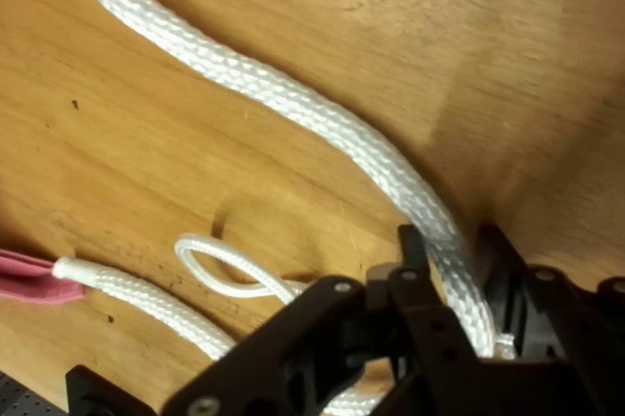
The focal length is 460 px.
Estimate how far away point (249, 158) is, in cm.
19.9
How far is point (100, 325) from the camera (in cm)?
30.6
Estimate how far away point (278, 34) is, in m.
0.17
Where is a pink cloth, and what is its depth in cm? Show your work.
Location: (12, 275)
Opposite edges: (16, 298), (27, 255)
Size in pixels = sqrt((27 - 16)**2 + (298 - 255)**2) = 44 px
Actual size ~ 2.6 cm
Depth = focal length * actual size / size in pixels = 460 * 2.6 / 44 = 27.2 cm
